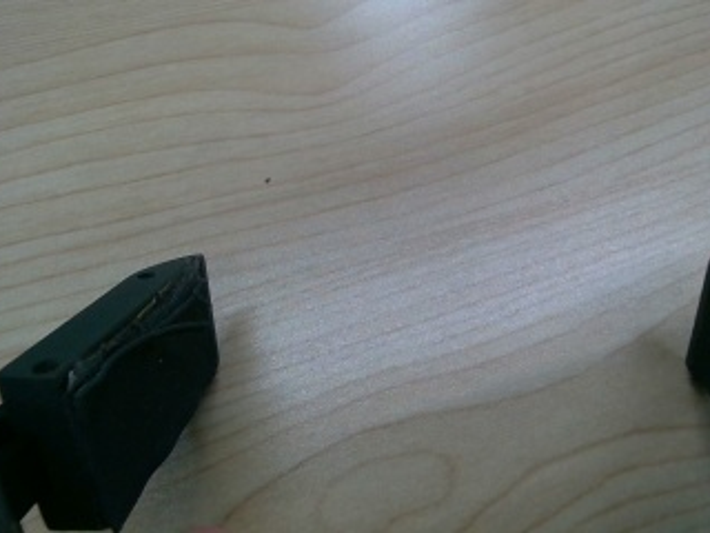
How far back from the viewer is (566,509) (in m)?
0.082

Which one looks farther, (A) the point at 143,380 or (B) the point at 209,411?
(B) the point at 209,411

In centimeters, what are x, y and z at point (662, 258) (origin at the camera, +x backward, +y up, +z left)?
(-9.9, 0.2, -6.7)

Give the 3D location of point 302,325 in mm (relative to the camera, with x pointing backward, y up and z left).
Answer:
(-101, -12, 10)

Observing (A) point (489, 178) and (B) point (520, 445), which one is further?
(A) point (489, 178)

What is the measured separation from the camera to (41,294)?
4.34 inches

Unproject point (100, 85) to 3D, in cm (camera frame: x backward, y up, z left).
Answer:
(-13.4, 4.8, 6.7)

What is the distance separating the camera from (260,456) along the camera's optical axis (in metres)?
0.091

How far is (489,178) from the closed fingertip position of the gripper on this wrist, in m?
0.025

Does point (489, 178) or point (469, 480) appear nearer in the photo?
point (469, 480)

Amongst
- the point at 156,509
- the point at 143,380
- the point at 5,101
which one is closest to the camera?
the point at 143,380

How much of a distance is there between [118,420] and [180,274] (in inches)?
0.94

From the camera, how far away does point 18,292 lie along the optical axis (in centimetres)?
11.1

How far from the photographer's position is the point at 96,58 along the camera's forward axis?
0.139m

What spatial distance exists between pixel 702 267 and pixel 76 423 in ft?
0.378

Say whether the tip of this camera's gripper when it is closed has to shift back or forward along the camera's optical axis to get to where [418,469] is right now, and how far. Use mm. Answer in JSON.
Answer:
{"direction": "back", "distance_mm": 23}

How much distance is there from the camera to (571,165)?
111 mm

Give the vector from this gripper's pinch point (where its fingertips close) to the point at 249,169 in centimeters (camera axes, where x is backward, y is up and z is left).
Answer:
(-0.8, 2.5, 4.6)

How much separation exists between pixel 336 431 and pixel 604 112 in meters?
0.100

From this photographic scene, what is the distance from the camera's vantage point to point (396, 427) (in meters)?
0.091

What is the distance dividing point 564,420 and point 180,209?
3.72 inches

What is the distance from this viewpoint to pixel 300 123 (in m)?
0.123

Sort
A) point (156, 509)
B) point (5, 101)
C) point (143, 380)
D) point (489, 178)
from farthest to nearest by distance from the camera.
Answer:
1. point (5, 101)
2. point (489, 178)
3. point (156, 509)
4. point (143, 380)

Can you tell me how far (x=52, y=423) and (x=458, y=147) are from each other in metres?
0.095

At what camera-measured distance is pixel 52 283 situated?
0.365 ft

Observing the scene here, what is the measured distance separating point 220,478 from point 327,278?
1.70 inches

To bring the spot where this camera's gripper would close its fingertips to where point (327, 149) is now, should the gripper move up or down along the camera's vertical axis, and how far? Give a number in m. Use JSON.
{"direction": "up", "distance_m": 0.030}
